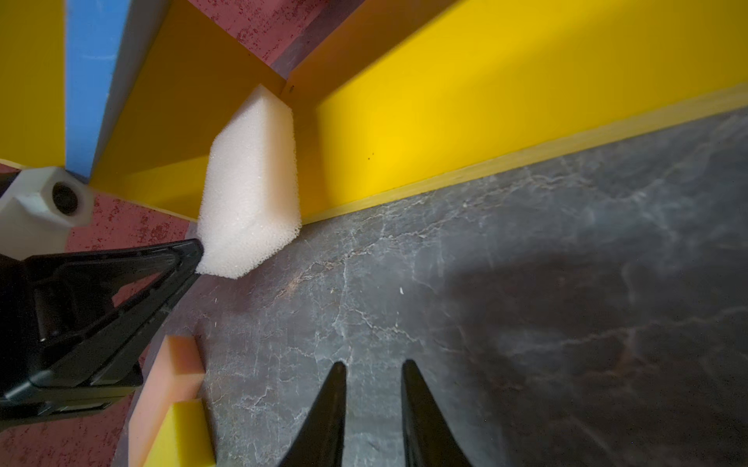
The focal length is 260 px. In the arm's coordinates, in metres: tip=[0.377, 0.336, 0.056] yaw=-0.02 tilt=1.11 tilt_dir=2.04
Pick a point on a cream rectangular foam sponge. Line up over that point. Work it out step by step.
Cream rectangular foam sponge: pixel (250, 216)
Spot straight below the gripper: (427, 372)
Error right in the picture: about -0.057 m
Error up in the picture: about 0.071 m
Picture right, in the arm's axes = (cos(yaw), sin(yaw)) = (cos(-0.02), sin(-0.02)) = (1.000, -0.020)
Picture up, in the arm's axes = (-sin(yaw), cos(yaw)) = (0.020, 1.000)
Move = error right * picture right + error up * picture up = -0.057 * (1.000, -0.020) + 0.071 * (0.020, 1.000) = (-0.056, 0.072) m
Goal = tip + move = (0.377, 0.336) + (-0.056, 0.072) = (0.321, 0.408) m
Length of the move = sqrt((-0.056)^2 + 0.072^2) = 0.091 m
Lined up before the move (within 0.02 m)? 0.091 >= 0.02, so no
